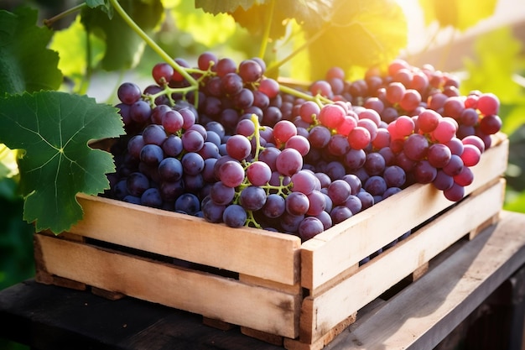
### How long is the wooden crate, as best you can tell, in cm?
Measured along its longest side, the wooden crate is about 45.4 centimeters.

### What depth would a depth sensor at the camera report for the crate plank near [171, 284], in cm?
The crate plank near [171, 284] appears at a camera distance of 96.5 centimeters.

### To grasp the crate plank near [171, 284], what opening width is needed, in cm?
The estimated width of the crate plank near [171, 284] is 3.9 centimeters.

### Estimate depth: the wooden crate. Give it in cm.
Measured from the camera, the wooden crate is 89.6 centimeters away.

